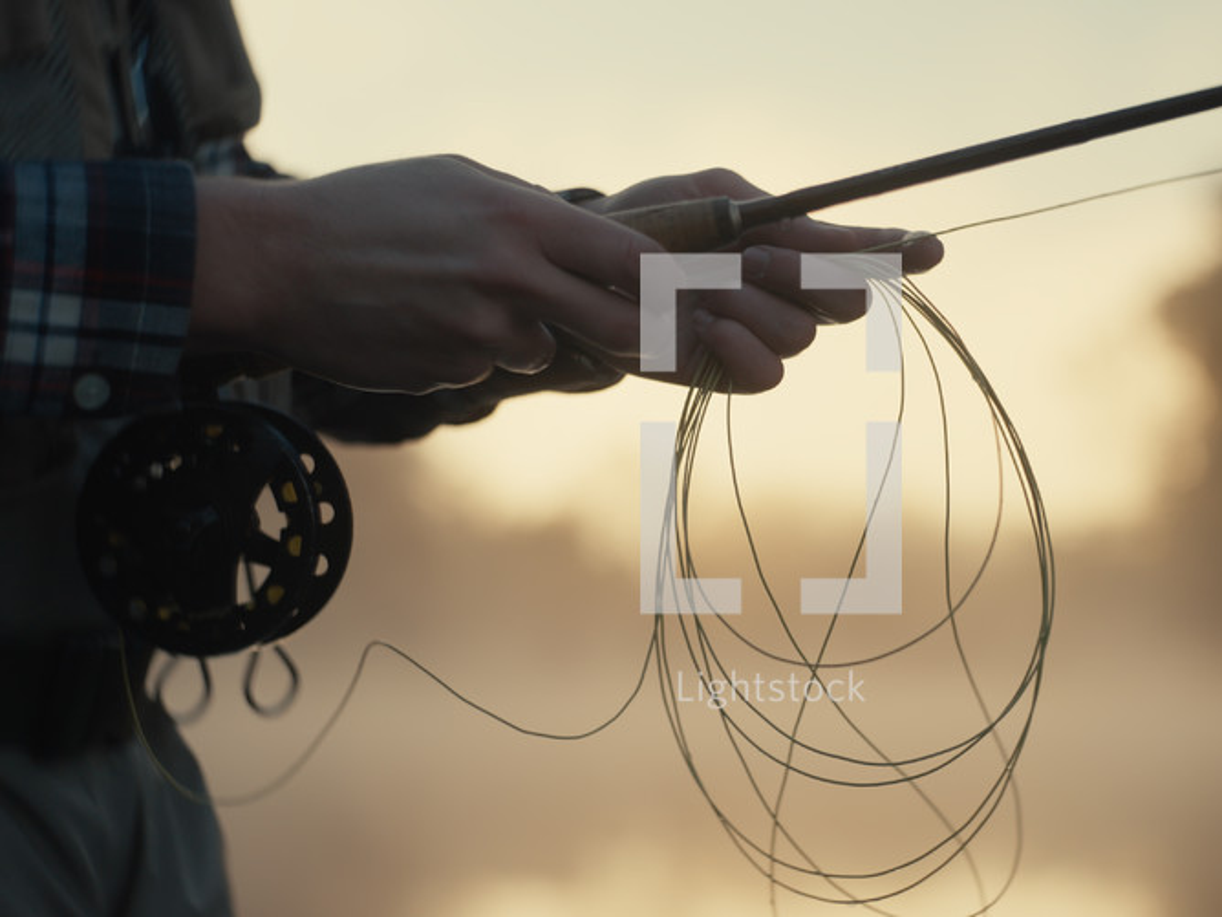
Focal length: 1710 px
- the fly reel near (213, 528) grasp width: 0.085 metres
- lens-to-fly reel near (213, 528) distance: 0.539 metres
